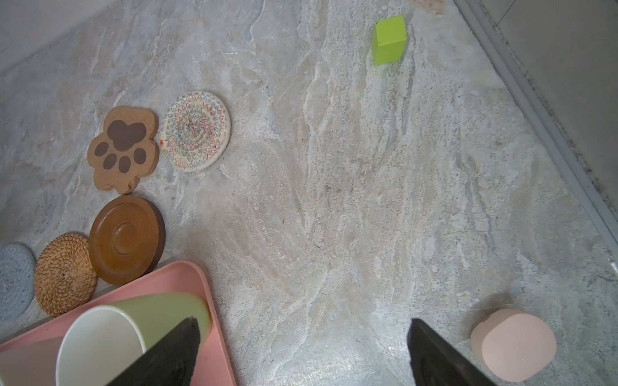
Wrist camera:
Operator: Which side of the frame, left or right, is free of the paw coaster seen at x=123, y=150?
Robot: right
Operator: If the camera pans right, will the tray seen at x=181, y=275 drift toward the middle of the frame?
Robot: no
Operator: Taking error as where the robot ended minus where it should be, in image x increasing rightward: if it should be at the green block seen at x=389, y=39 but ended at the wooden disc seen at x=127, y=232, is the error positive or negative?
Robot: negative
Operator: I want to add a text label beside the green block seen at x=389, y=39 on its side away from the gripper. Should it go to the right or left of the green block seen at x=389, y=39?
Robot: right
